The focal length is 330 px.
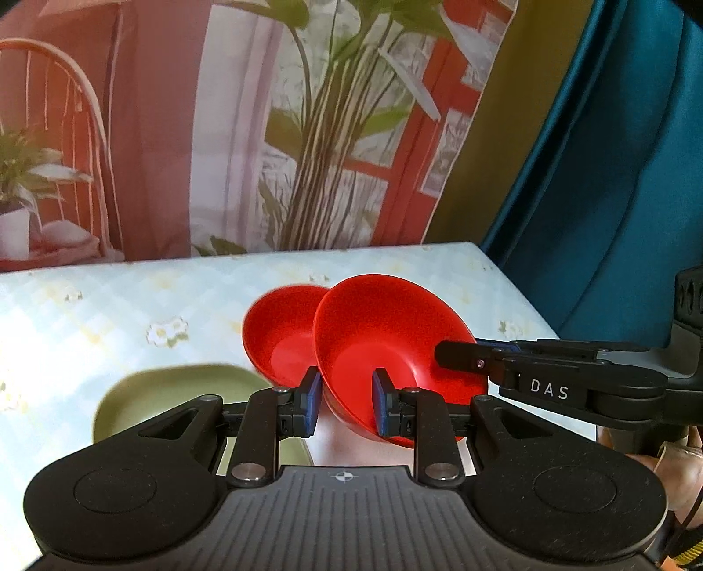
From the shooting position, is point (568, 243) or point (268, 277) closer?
point (268, 277)

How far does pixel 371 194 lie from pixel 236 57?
276 millimetres

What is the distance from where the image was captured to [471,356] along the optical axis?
7.05 inches

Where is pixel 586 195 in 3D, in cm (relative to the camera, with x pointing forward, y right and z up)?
(40.8, 39.7, 16.3)

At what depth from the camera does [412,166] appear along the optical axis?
464 millimetres

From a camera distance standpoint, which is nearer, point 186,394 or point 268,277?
point 186,394

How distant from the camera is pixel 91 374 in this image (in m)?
0.231

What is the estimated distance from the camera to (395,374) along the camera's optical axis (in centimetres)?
20.8

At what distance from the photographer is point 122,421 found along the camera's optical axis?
0.187 meters

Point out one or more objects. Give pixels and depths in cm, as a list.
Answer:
- table (132, 298): 30.9 cm
- green plate (175, 395): 22.3 cm
- held bowl (386, 347): 21.9 cm

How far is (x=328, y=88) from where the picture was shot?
0.343 m

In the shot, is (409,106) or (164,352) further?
(409,106)

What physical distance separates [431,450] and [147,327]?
1.020 feet

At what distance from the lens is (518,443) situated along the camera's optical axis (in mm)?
63

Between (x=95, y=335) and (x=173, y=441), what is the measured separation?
28.8cm

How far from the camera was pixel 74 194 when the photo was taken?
1.025 feet

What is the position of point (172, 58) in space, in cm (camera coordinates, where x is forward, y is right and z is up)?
(25.5, -18.9, 26.3)

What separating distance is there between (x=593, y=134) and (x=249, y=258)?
0.616 m
